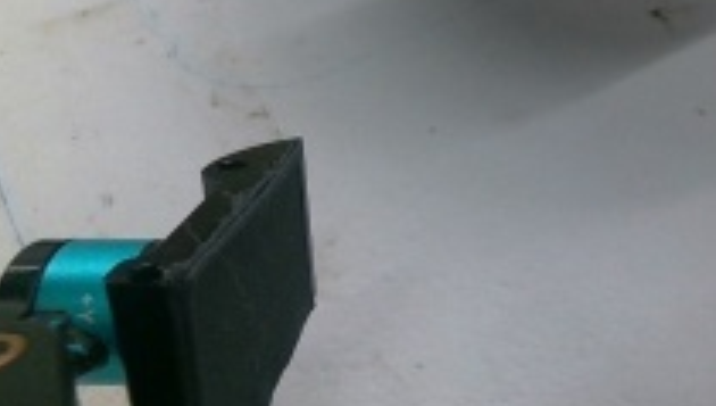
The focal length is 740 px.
> how far away is the surface at <318, 380> from the surface at <400, 87>
[centimetres] Just the number.
8.9
> distance from camera to the surface at <298, 39>, in centimetres? Just the number.
22.5
> How much more remote from the camera is the surface at <669, 80> than the surface at <588, 237>, in centimetres? Just the number.
3.1
> Compute the norm of the vector from the surface at <669, 80> to the surface at <76, 148>. [centimetres] Just the number.
15.5
